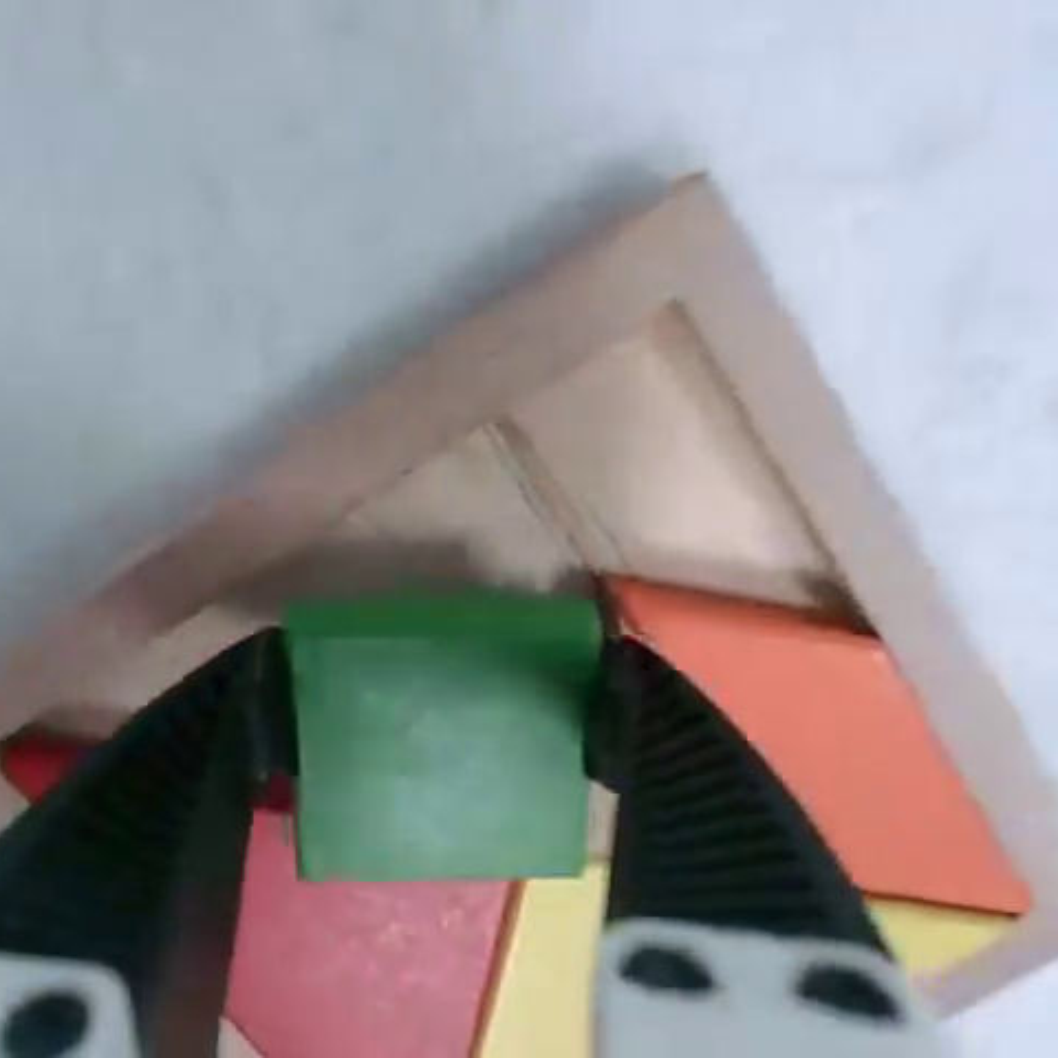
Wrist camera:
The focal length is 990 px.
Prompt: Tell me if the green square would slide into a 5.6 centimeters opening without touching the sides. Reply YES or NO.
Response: YES

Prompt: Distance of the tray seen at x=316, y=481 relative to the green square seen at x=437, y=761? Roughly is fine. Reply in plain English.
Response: Straight-line distance, the green square to the tray: 4 centimeters.

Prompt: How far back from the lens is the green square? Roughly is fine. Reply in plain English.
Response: Relative to the camera, the green square sits at a depth of 12 centimeters.

